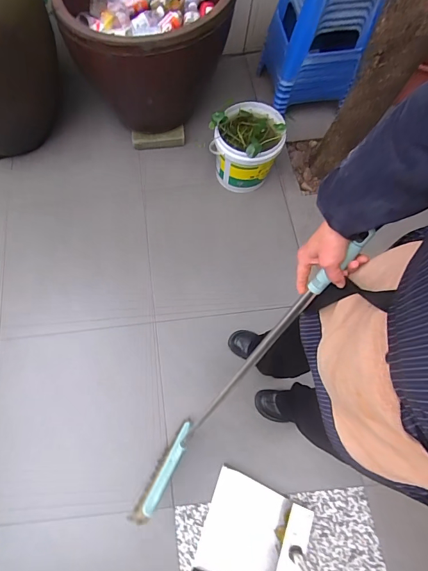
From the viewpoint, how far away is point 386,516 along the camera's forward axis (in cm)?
116.4

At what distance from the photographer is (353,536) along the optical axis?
3.749ft

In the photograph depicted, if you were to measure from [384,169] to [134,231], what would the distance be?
115.5cm

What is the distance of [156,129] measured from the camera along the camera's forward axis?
5.023ft

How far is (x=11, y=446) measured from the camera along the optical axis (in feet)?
3.71

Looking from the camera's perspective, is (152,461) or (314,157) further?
(314,157)

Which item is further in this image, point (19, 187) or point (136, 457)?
point (19, 187)

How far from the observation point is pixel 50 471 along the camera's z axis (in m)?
1.11

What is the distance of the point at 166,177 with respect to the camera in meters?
1.54

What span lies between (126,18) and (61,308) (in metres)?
1.11

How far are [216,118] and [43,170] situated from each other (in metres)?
0.80

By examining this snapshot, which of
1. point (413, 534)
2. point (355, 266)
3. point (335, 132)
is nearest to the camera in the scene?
point (355, 266)

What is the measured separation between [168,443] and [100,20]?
1.46 meters

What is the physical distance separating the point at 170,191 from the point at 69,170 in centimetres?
45.2

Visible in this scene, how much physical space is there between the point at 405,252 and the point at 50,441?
118.3 centimetres

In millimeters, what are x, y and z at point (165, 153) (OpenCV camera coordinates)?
(-226, -590, 1557)

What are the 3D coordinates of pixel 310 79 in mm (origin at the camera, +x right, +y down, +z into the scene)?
(370, -831, 1485)

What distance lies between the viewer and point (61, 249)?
53.42 inches

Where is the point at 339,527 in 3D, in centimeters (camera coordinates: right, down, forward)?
(35.7, 71.6, 114.9)

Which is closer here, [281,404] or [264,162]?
[281,404]

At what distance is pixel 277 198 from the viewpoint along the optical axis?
5.034 feet

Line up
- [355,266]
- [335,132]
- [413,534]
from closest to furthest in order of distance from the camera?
1. [355,266]
2. [413,534]
3. [335,132]

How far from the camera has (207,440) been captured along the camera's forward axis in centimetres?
119.7
